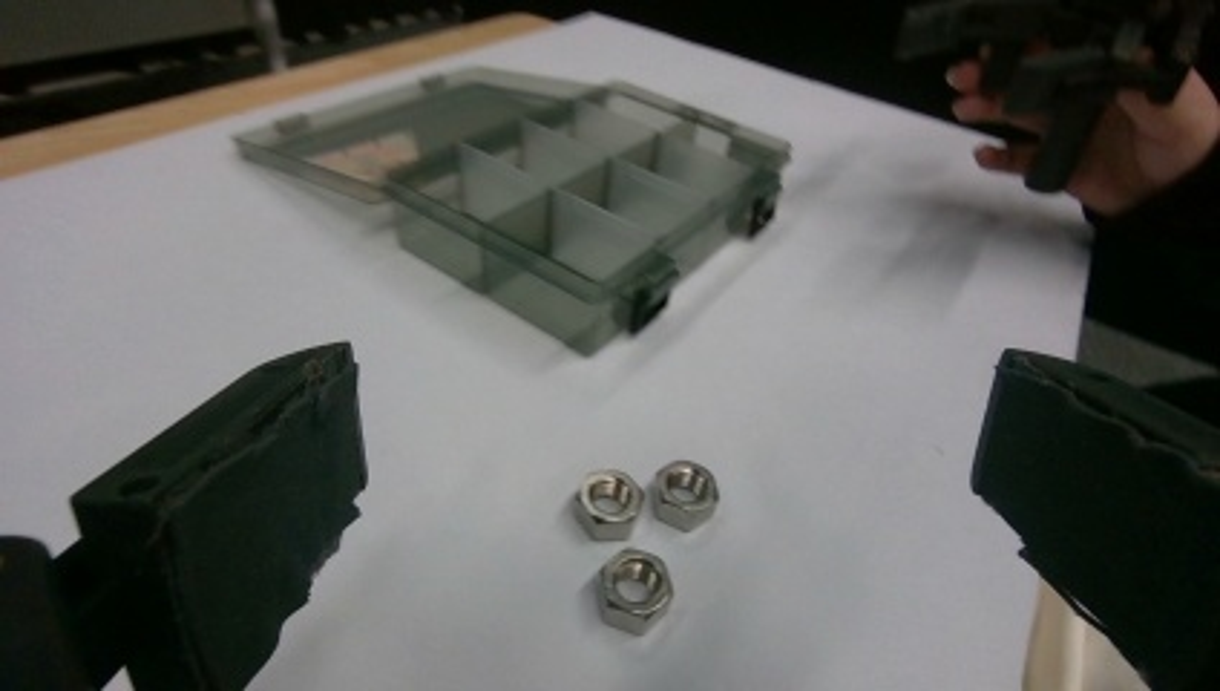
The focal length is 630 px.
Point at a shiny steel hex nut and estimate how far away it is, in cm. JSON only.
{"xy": [608, 499], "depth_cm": 22.2}
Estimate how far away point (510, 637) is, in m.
0.185
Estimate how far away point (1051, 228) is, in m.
0.417
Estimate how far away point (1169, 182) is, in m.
0.346
